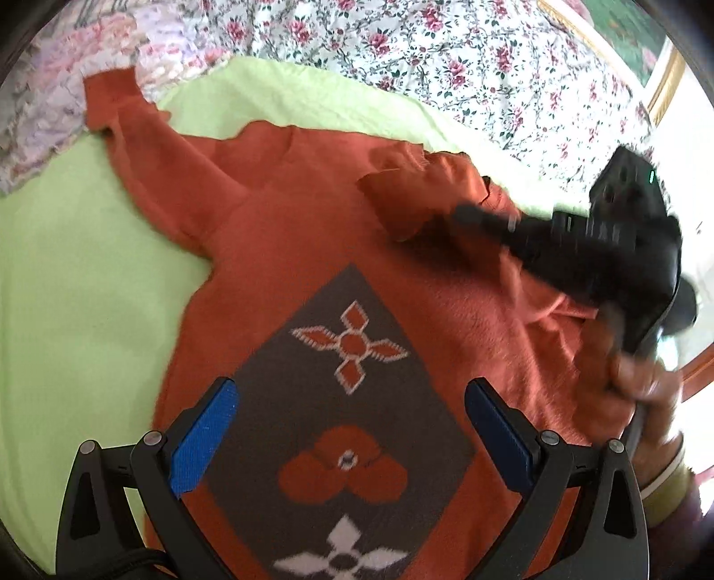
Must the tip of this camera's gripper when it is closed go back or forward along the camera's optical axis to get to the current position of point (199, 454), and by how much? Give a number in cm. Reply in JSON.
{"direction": "back", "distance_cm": 6.1}

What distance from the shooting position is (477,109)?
15.56 inches

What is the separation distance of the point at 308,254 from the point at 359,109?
0.311 metres

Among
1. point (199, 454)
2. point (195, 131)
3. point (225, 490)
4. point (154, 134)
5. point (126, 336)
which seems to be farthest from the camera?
point (195, 131)

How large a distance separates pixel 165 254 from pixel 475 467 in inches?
10.57

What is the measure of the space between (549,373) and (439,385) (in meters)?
0.144

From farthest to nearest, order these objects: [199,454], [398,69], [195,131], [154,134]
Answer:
[398,69]
[195,131]
[154,134]
[199,454]

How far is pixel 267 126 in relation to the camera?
25.3 cm

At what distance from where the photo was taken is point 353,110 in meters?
0.347

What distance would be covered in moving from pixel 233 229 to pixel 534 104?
588 mm

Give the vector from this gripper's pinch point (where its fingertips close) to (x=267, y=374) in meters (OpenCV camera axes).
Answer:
(-0.046, 0.006, 0.011)

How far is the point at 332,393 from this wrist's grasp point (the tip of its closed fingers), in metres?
0.028

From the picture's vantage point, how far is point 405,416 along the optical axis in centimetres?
15.6

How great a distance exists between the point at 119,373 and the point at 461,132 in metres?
0.570

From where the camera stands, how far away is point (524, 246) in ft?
0.486

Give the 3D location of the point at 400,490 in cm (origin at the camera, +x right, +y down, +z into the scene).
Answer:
(2.8, 11.0, 12.9)

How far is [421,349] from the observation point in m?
0.186

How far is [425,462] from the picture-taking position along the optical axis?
0.143 meters

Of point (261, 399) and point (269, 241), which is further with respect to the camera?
point (269, 241)

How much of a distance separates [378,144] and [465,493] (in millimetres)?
374

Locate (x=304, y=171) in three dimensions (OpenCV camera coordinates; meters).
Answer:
(-0.044, -0.118, 0.231)

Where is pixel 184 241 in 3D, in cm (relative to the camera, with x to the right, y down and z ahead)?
(-12.1, -4.2, 16.9)

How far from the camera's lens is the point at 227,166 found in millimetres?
220

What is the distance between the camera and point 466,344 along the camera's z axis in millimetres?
202

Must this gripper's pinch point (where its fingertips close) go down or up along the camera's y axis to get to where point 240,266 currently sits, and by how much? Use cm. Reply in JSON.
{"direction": "up", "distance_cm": 5.6}

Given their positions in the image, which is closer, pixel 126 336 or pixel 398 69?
pixel 126 336

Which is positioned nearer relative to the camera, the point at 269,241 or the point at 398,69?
the point at 269,241
